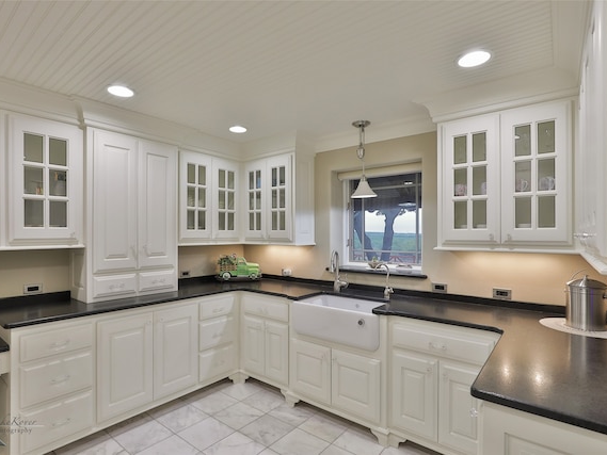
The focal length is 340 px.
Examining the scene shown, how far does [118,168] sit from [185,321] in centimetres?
140

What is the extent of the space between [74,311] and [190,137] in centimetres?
185

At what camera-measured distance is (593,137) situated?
1336 millimetres

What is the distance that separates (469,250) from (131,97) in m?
2.75

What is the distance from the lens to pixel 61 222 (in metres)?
2.45

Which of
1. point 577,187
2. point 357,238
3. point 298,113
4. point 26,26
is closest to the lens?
point 26,26

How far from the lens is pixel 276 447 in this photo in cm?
233

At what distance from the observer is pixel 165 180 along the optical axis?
304 centimetres

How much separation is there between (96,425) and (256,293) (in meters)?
1.54

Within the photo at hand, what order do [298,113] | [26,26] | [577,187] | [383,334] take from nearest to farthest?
1. [26,26]
2. [577,187]
3. [383,334]
4. [298,113]

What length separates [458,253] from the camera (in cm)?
273

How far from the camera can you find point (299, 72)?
210cm

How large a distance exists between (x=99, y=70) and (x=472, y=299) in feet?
10.1

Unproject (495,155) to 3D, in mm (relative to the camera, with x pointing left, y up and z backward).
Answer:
(-1292, 489, -2285)

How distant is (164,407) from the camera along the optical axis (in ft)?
9.26

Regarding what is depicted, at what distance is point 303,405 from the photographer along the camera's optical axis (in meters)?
2.89

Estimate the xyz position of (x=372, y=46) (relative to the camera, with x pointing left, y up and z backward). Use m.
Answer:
(-0.37, 0.97, -1.80)

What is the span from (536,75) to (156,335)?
3265mm

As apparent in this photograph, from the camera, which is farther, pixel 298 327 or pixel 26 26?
pixel 298 327

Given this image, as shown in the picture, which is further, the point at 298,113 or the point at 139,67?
the point at 298,113

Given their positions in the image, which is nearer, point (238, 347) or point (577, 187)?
point (577, 187)

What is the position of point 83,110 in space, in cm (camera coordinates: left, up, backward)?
(165, 88, -248)

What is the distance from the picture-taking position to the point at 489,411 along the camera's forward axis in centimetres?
113
